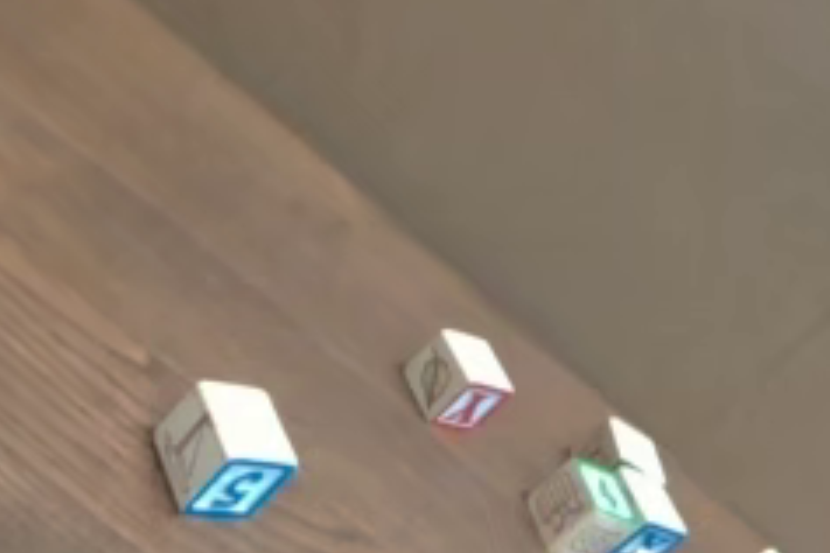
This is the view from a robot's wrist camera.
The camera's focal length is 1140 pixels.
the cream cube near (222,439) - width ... 3.9 cm.
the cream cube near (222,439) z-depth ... 34.6 cm.
